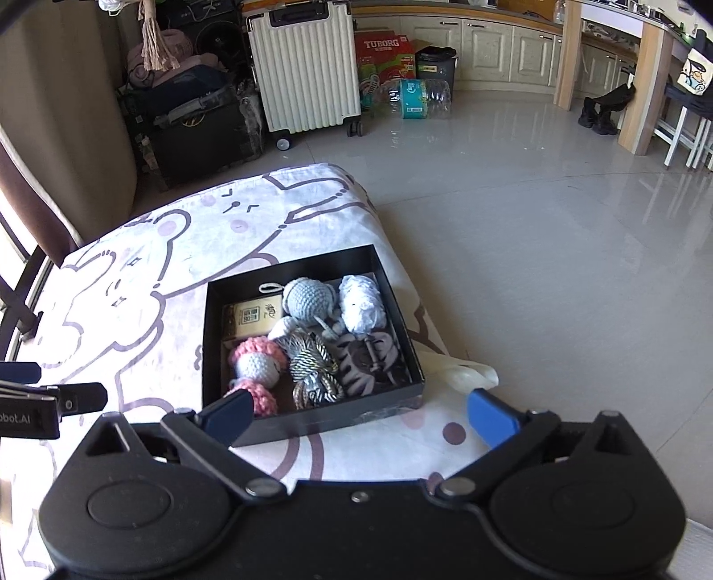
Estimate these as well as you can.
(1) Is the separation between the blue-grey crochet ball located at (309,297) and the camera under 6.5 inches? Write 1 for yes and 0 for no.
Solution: 0
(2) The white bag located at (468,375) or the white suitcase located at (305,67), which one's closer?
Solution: It's the white bag.
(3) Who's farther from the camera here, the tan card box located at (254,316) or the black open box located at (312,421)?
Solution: The tan card box is further.
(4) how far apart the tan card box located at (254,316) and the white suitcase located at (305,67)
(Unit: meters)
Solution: It's about 0.962 meters.
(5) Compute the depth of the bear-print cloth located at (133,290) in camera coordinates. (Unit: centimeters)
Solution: 45.4 centimeters or so.
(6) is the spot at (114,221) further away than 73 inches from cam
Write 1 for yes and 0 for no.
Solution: 0
